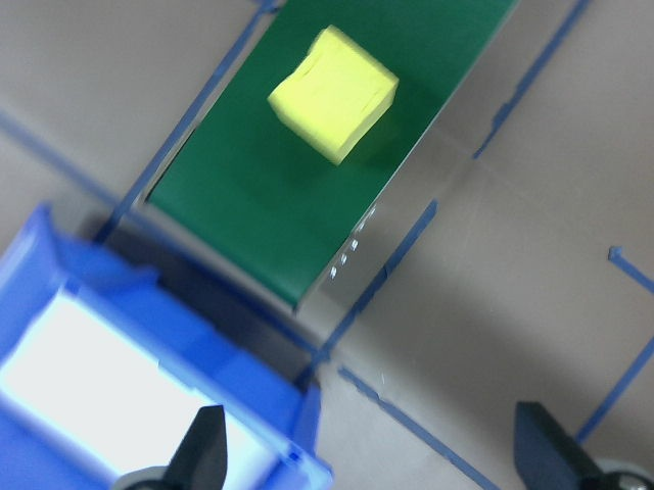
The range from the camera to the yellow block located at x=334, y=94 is 12 in.
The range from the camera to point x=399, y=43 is 14 in.
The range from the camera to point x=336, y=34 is 14 in.
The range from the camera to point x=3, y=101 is 18 in.
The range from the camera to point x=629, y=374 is 17 in.
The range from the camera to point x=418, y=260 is 17 in.
